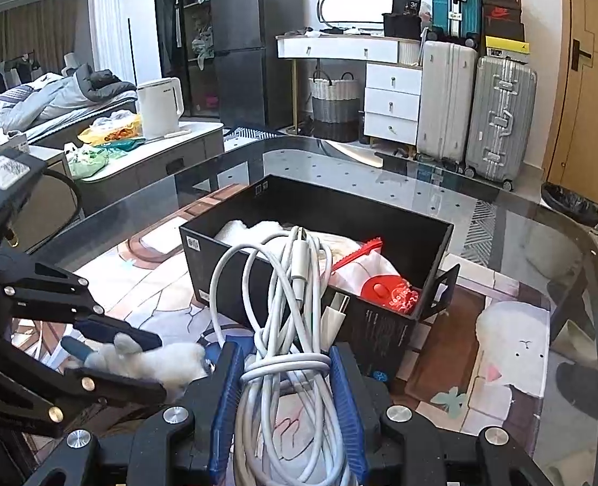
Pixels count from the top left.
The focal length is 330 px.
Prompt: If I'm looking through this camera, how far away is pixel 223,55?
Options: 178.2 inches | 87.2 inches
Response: 87.2 inches

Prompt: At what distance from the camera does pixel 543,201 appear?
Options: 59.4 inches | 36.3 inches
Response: 36.3 inches

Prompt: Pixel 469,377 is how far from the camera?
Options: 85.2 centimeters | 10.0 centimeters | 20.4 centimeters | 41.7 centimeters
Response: 20.4 centimeters

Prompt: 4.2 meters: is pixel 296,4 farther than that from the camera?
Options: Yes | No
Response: No

